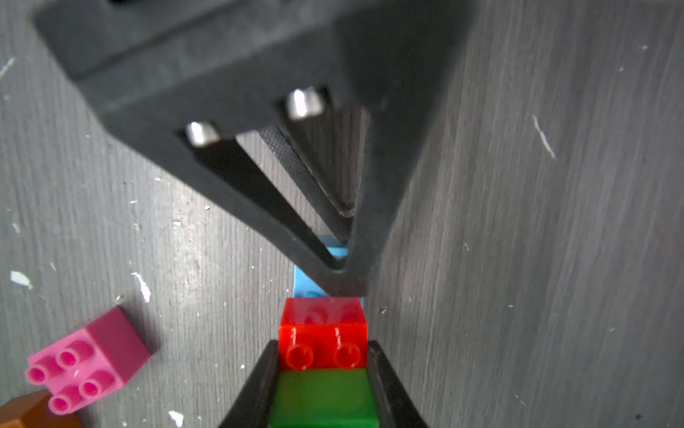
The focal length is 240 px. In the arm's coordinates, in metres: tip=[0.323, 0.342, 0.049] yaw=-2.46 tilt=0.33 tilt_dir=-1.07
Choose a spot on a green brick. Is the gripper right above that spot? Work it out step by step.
Green brick: at (323, 396)
Spot straight below the gripper: (334, 352)
Error right in the image ≈ -0.004 m
Error up in the image ≈ 0.001 m
Image right, in the arm's axes = (cos(yaw), sin(yaw)) = (cos(-2.46), sin(-2.46)) = (-0.777, -0.630)
Image up, in the arm's axes = (-sin(yaw), cos(yaw)) = (0.630, -0.777)
Move = error right × image right + error up × image up = -0.004 × (-0.777, -0.630) + 0.001 × (0.630, -0.777) = (0.004, 0.002) m
Goal = tip + move = (0.323, 0.342) + (0.004, 0.002) = (0.327, 0.344) m
Distance to move = √(0.004² + 0.002²) = 0.004 m
Lined up (within 0.02 m)? 0.004 < 0.02, so yes
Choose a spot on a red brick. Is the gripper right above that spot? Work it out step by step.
Red brick: at (323, 325)
Spot straight below the gripper: (334, 352)
Error right in the image ≈ -0.004 m
Error up in the image ≈ 0.017 m
Image right, in the arm's axes = (cos(yaw), sin(yaw)) = (cos(-2.46), sin(-2.46)) = (-0.777, -0.630)
Image up, in the arm's axes = (-sin(yaw), cos(yaw)) = (0.630, -0.777)
Move = error right × image right + error up × image up = -0.004 × (-0.777, -0.630) + 0.017 × (0.630, -0.777) = (0.014, -0.011) m
Goal = tip + move = (0.323, 0.342) + (0.014, -0.011) = (0.337, 0.331) m
Distance to move = √(0.014² + (-0.011)²) = 0.018 m
Lined up (within 0.02 m)? 0.018 < 0.02, so yes
